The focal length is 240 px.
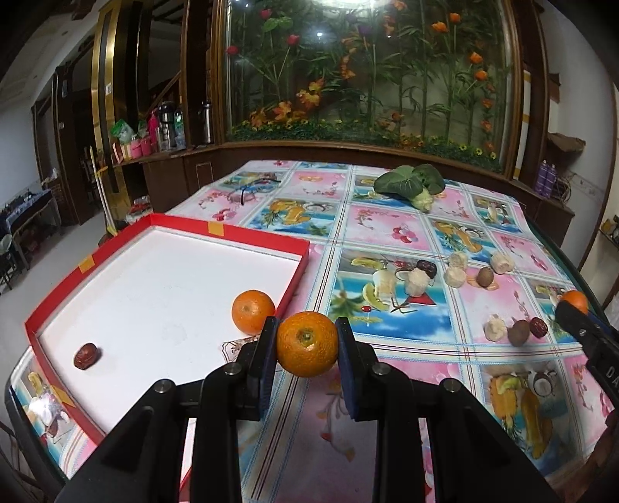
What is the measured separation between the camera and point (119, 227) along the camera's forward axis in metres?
1.625

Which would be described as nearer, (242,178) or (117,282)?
(117,282)

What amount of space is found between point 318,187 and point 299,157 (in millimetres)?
847

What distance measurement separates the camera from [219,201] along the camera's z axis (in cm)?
42.0

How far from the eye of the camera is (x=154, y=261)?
254mm

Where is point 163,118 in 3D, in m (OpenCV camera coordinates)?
(-1.062, -1.057, 1.296)

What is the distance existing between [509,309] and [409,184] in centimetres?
29.0

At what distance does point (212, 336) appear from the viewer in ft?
0.586

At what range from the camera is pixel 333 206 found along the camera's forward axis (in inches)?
16.07

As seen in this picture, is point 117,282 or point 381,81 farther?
point 381,81

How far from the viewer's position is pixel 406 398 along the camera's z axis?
0.061m

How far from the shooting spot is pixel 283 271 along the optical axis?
0.253m

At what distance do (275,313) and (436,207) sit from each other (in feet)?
1.355

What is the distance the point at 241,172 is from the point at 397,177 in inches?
14.96

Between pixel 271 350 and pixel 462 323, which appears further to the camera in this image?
pixel 462 323

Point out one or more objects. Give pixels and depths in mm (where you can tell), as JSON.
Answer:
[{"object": "red tray", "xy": [228, 232], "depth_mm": 282}, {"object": "dark red date", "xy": [86, 356]}, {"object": "leafy green vegetable", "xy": [410, 186], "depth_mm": 403}]

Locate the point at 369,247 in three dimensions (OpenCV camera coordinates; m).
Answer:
(0.081, -0.018, 0.301)

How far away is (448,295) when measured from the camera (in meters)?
0.226
